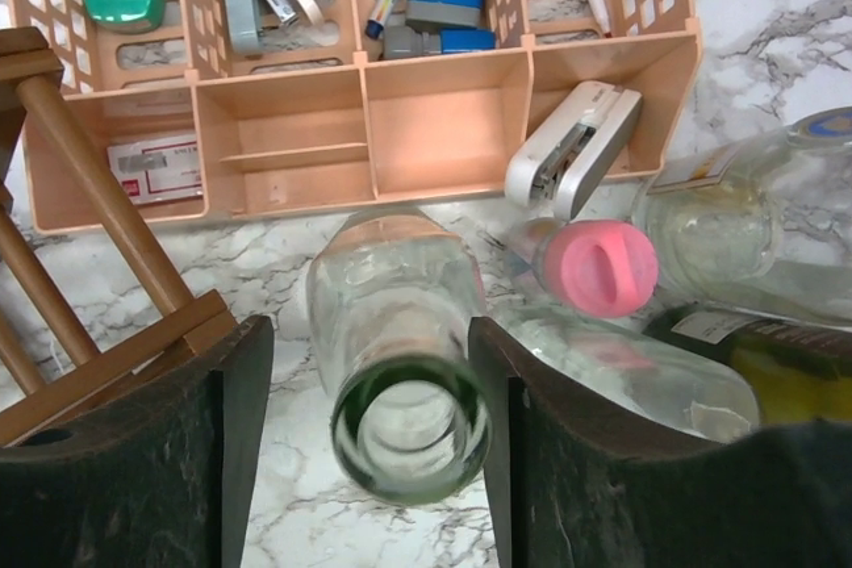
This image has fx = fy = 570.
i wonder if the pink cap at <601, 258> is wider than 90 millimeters no
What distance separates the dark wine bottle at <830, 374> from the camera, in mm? 218 millimeters
